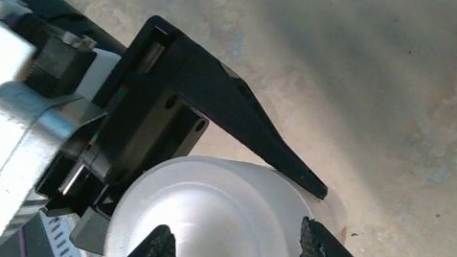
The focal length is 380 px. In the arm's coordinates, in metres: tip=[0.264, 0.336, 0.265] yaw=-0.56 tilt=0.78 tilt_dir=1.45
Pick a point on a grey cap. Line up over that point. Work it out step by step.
Grey cap: at (213, 237)
Going straight down, the gripper lands at: (239, 242)
Error right in the image ≈ -0.007 m
Error up in the image ≈ 0.000 m
Image right, in the arm's axes = (cos(yaw), sin(yaw)) = (cos(-0.56), sin(-0.56)) = (0.847, -0.531)
Image up, in the arm's axes = (-sin(yaw), cos(yaw)) = (0.531, 0.847)
Move = error right · image right + error up · image up = -0.007 · (0.847, -0.531) + 0.000 · (0.531, 0.847) = (-0.006, 0.004) m
New position = tip + move = (0.264, 0.336) + (-0.006, 0.004) = (0.258, 0.340) m
Length of the move = √((-0.006)² + 0.004²) = 0.007 m
Lined up to begin with (within 0.02 m)? 0.007 < 0.02, so yes
